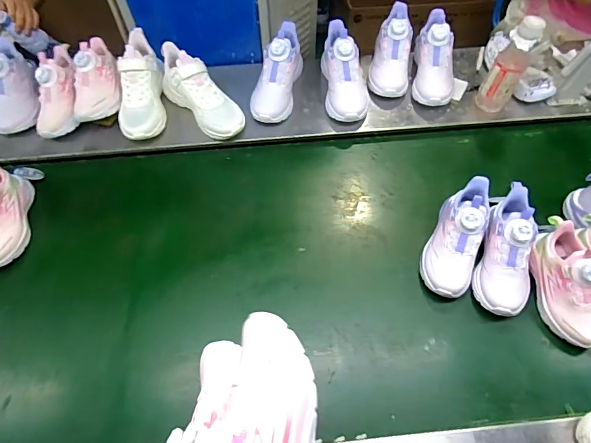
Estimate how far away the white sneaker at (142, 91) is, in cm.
81.3
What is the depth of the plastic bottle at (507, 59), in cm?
78.0
